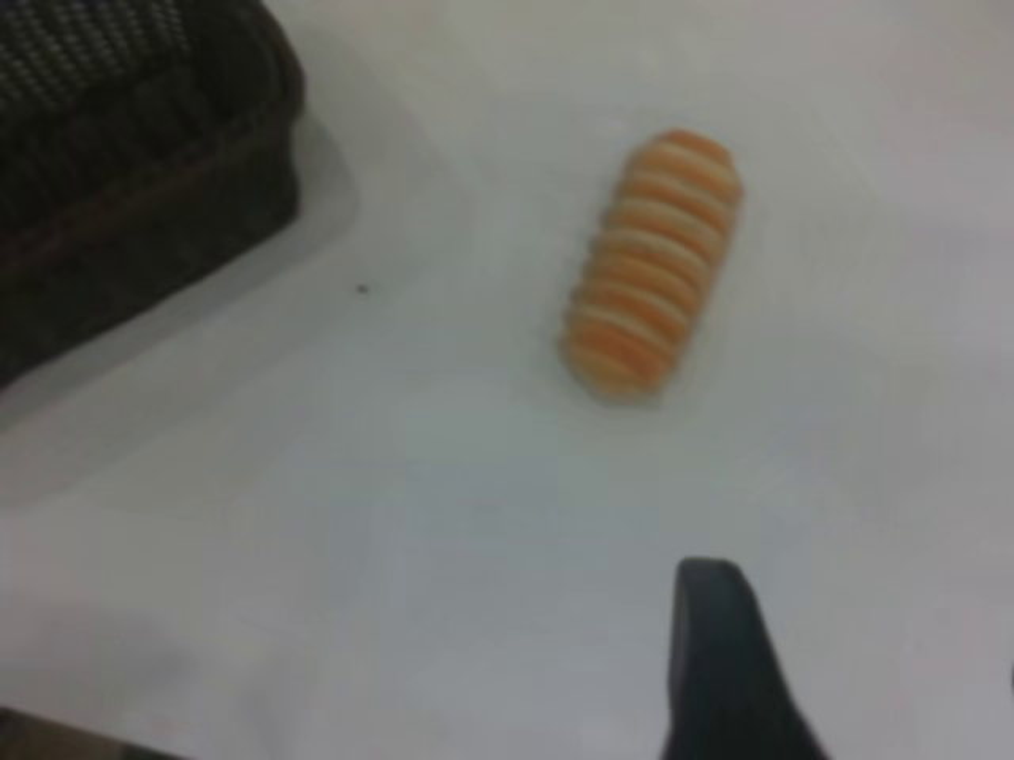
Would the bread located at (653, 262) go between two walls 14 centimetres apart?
Yes.
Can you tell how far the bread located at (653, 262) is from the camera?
46.4 centimetres.
